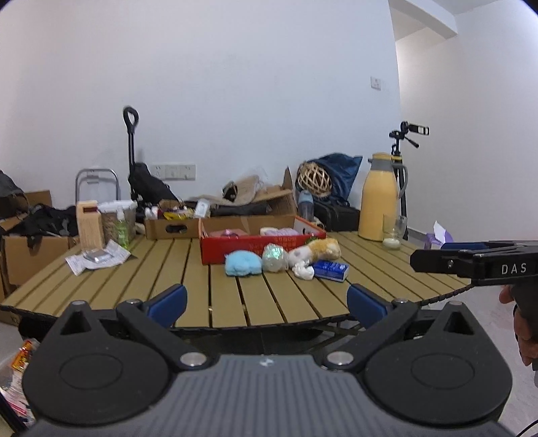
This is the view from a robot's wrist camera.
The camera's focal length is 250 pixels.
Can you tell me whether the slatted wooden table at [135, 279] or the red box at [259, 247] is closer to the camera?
The slatted wooden table is closer.
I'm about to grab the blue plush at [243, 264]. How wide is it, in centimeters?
8.3cm wide.
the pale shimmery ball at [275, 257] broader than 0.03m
Yes.
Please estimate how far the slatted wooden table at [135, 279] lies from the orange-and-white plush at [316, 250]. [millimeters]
Roughly 417mm.
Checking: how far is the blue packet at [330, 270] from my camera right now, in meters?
Its depth is about 0.529m.
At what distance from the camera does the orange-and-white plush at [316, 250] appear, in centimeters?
The depth is 57.7cm.
